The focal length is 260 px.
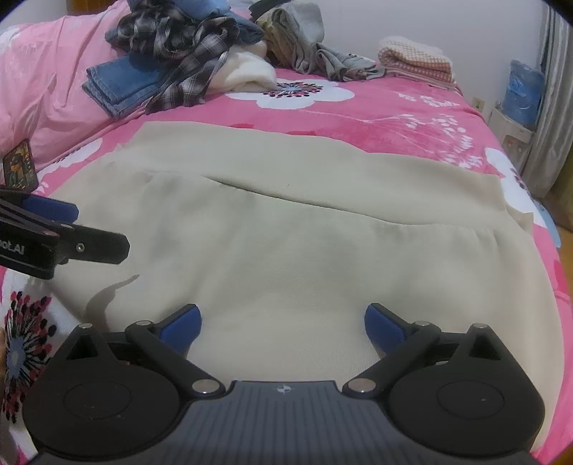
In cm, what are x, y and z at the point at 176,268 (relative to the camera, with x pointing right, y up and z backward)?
(-7.1, -1.5, -16.6)

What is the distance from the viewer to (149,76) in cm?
43.1

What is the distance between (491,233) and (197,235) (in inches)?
8.44

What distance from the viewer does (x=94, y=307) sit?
0.137m

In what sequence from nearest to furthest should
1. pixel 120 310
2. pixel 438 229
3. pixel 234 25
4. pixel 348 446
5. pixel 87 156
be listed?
pixel 348 446 → pixel 120 310 → pixel 438 229 → pixel 87 156 → pixel 234 25

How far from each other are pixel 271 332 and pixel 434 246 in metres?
0.117

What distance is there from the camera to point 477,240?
15.3 centimetres

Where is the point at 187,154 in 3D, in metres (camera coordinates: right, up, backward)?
(-0.096, 0.091, -0.244)

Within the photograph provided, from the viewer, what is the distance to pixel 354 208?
7.13 inches

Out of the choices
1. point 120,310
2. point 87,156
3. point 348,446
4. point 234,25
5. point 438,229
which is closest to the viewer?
point 348,446

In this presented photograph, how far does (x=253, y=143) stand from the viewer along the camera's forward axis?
0.785 ft

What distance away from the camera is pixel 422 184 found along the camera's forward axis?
0.199 metres

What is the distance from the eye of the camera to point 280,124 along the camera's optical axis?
1.190 ft

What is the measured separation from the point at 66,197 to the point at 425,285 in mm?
356

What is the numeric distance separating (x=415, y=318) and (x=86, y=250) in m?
0.185

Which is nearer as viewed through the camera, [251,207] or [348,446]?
[348,446]

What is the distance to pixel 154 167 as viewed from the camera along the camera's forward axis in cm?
23.8

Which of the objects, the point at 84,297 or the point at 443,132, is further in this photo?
the point at 443,132

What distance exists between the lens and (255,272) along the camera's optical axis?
16.2cm

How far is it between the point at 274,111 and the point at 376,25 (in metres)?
1.529

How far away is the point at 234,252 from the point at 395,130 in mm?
312

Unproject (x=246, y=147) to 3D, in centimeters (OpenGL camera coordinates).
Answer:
(-3.4, 9.1, -23.6)

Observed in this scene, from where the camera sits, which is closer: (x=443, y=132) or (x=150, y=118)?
(x=443, y=132)
